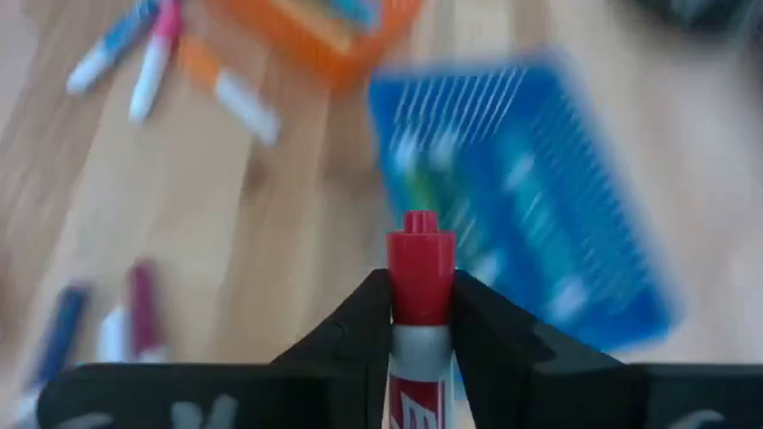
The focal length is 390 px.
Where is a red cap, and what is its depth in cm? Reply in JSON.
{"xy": [420, 257], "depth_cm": 9.5}
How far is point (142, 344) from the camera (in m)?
0.181
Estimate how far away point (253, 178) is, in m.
0.228
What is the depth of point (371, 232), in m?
0.228
